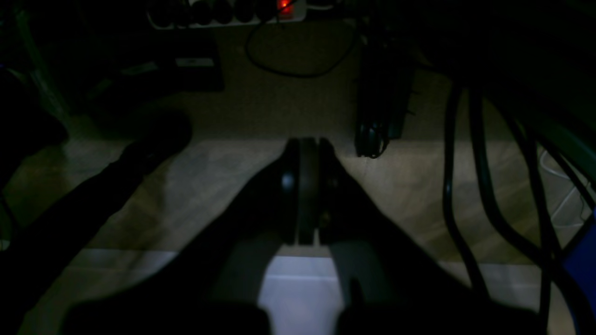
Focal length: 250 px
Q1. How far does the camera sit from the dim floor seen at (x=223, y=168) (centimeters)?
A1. Close to 82.0cm.

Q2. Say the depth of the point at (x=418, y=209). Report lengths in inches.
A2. Roughly 33.6in from the viewpoint.

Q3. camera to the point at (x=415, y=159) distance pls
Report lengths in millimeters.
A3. I'd say 747mm.

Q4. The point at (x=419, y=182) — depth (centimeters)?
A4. Looks like 79.2cm.

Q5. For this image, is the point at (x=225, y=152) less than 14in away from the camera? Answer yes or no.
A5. No

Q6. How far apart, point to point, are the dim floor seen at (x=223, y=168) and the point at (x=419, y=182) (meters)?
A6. I get 0.624m.

